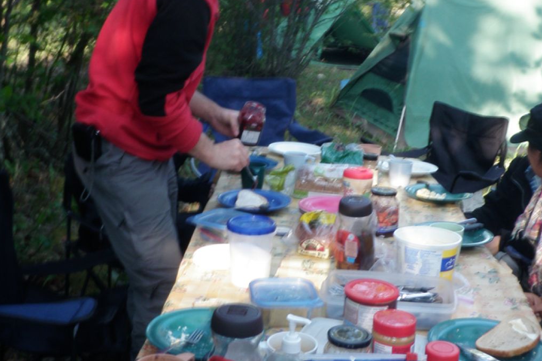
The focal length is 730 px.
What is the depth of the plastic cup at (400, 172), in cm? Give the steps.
Opposite edges: (400, 157), (400, 188)
True size ≈ 14.2 cm
Size in pixels = 188 - 157 = 31 px
Distance from the camera = focal length × true size / size in pixels = 730 × 14.2 / 31 = 334.4 cm
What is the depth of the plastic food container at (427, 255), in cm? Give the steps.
Opposite edges: (394, 238), (461, 238)
True size ≈ 18.0 cm
Size in pixels = 461 - 394 = 67 px
Distance from the camera = focal length × true size / size in pixels = 730 × 18.0 / 67 = 196.1 cm
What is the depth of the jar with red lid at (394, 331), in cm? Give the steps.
Opposite edges: (394, 309), (394, 354)
True size ≈ 8.5 cm
Size in pixels = 354 - 309 = 45 px
Distance from the camera = focal length × true size / size in pixels = 730 × 8.5 / 45 = 137.9 cm
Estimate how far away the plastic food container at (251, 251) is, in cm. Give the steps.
Opposite edges: (253, 214), (243, 289)
True size ≈ 20.3 cm
Size in pixels = √((253 - 243)² + (289 - 214)²) = 76 px
Distance from the camera = focal length × true size / size in pixels = 730 × 20.3 / 76 = 195.0 cm
